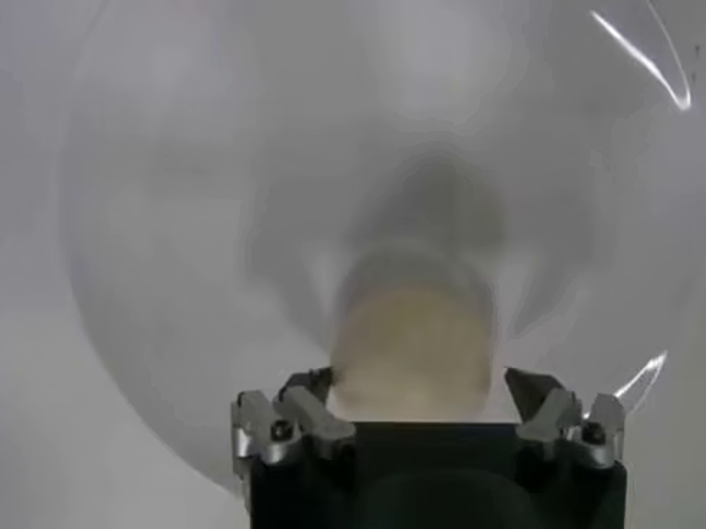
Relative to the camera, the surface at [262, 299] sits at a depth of 24.8 cm.
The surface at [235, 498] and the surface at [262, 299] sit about 10.5 cm from each other.
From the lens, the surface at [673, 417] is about 25.6 cm away.
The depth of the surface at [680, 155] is 24.5 cm.
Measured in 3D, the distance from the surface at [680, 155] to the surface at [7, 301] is 35.8 cm.
